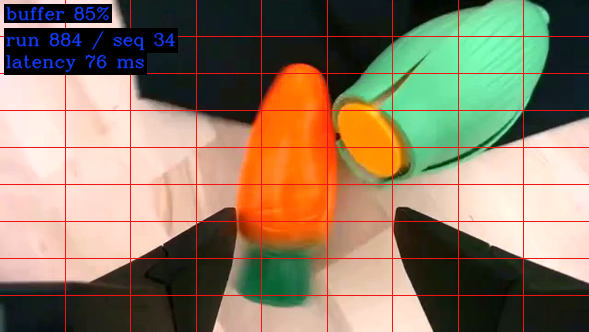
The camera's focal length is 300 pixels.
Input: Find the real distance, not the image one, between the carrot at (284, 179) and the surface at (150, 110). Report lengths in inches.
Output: ~3.4 inches
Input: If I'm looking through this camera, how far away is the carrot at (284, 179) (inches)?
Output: Somewhere near 4.1 inches.
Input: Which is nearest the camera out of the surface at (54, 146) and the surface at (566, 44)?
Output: The surface at (566, 44) is the nearer one.
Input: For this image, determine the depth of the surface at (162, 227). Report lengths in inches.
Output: 5.6 inches from the camera.
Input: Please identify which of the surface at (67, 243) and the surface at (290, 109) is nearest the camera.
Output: The surface at (290, 109) is the nearer one.
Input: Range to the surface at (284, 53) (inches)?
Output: Its depth is about 5.2 inches.
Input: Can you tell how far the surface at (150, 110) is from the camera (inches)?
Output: 5.8 inches.
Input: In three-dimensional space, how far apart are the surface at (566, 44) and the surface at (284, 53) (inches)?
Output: Estimated: 4.7 inches.
